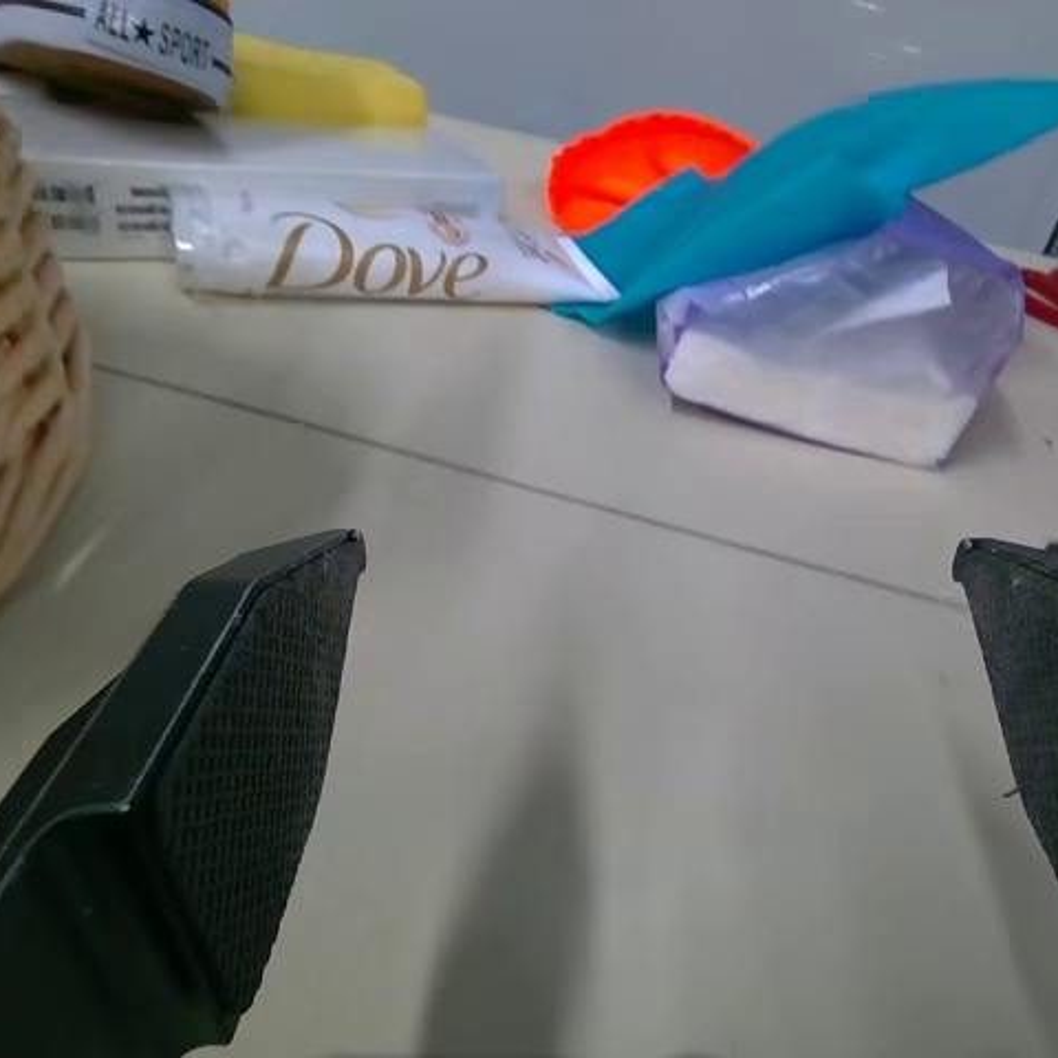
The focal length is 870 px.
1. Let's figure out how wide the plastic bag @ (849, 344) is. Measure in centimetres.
6.3 cm
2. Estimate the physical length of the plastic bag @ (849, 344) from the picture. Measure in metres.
0.089 m
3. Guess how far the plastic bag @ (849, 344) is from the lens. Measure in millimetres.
257 mm
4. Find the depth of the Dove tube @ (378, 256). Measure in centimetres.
30.0 cm
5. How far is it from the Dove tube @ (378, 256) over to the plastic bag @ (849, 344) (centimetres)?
16.1 cm
